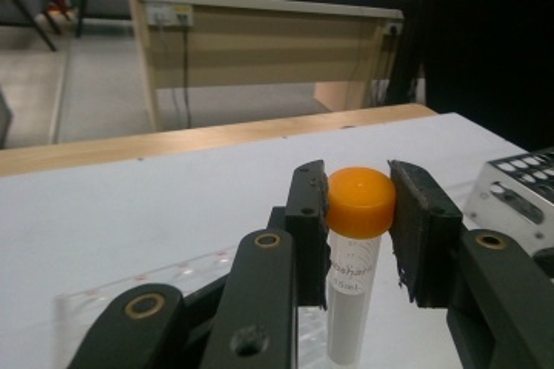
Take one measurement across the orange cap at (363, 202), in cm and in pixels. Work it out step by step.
Real span ≈ 1.8 cm
Edge pixels: (330, 202), (394, 202)
Span in the image = 394 − 330 = 64 px
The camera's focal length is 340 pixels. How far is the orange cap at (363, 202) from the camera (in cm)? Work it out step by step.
Depth = focal length × real span / span in the image = 340 × 1.8 / 64 = 9.6 cm
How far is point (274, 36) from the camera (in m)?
1.55
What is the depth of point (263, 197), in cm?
38.6
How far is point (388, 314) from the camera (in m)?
0.28
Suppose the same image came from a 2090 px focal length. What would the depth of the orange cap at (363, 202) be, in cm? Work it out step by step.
Depth = focal length × real span / span in the image = 2090 × 1.8 / 64 = 58.8 cm
